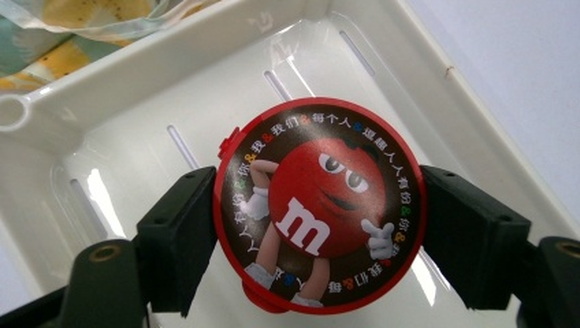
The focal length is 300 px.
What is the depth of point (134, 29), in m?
0.131
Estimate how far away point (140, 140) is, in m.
0.160
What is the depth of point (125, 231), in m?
0.151
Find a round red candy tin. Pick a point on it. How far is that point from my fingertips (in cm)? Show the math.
Where the fingertips would meet: at (312, 186), depth ≈ 11.2 cm
Round red candy tin: at (319, 197), depth ≈ 8.3 cm
Ahead = object depth - fingertip depth = 8.3 - 11.2 = -2.9 cm
Right of the fingertips ≈ 0.0 cm
Down from the fingertips ≈ 0.1 cm
Straight-line distance = sqrt(ahead^2 + right^2 + down^2) = sqrt((-2.9)^2 + 0.0^2 + 0.1^2) = 2.9 cm
